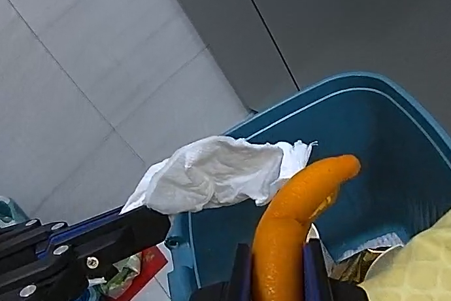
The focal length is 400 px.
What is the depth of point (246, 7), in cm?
94.1
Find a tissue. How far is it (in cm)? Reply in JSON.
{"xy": [219, 178], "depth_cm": 17.0}
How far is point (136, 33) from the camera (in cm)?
116.5
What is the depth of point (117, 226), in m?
0.16
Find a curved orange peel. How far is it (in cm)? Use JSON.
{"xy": [291, 228], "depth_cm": 12.6}
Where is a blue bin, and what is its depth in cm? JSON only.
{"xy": [409, 175], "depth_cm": 32.0}
